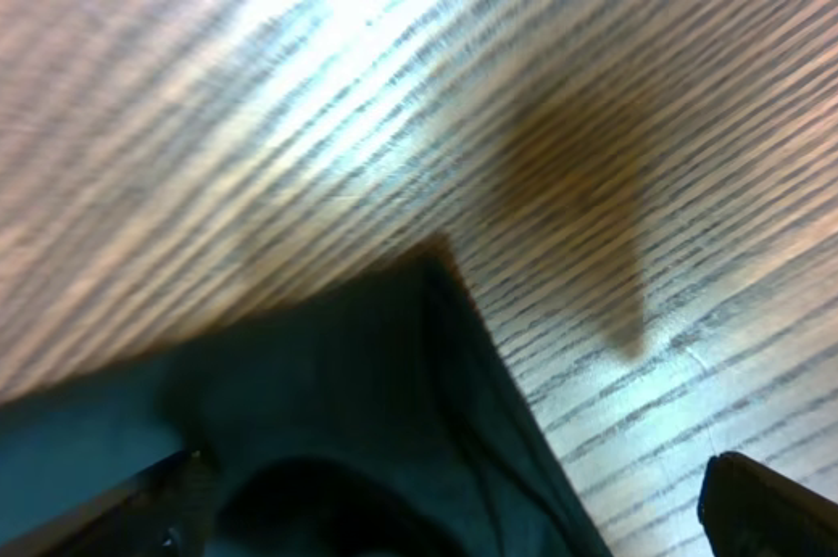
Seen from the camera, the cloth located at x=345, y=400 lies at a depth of 12.5 cm.
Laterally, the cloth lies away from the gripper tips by 2.7 cm left.
